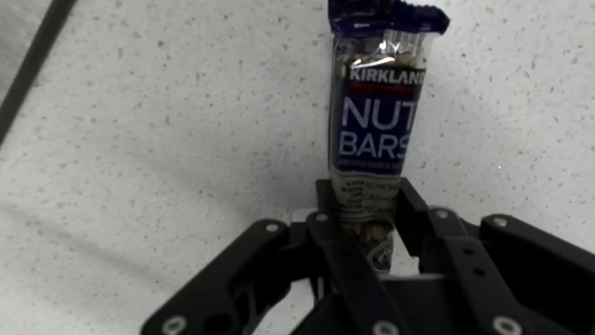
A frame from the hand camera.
Need the farther of the gripped bar seen at [372, 125] and the spot at pixel [546, 80] from the camera.
the spot at pixel [546, 80]

How far does the camera sit from the spot at pixel [390, 234]?
~15.5 centimeters

how far apart the gripped bar seen at [372, 125] and the spot at pixel [130, 294]
~19.2 centimeters

In this picture, how far from the camera is the spot at pixel [254, 46]?
~16.2 centimeters

Along the viewing direction, how far away is the spot at pixel [254, 235]?
~11.6 centimeters

How much distance lies between the spot at pixel [162, 286] and the spot at pixel [67, 96], point to point?
~12.7 centimeters

What is the depth value of the spot at pixel [67, 96]?
~16.6 centimeters

Is the spot at pixel [162, 286] more distant from the camera than 9 centimeters?
yes

